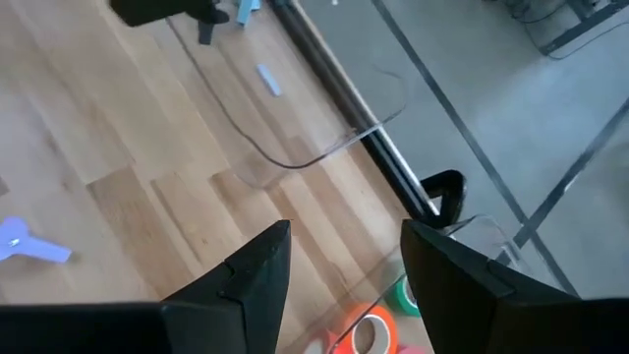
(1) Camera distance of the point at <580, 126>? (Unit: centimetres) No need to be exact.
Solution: Approximately 235 centimetres.
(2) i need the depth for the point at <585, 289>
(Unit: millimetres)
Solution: Approximately 1847 millimetres.
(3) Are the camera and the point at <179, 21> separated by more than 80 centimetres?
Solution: no
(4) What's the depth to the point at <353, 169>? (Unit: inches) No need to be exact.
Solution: About 15 inches from the camera.
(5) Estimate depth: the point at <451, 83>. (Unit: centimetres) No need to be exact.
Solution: The depth is 189 centimetres.
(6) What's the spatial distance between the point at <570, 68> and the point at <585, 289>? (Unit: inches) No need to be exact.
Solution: Around 69 inches, point to point.
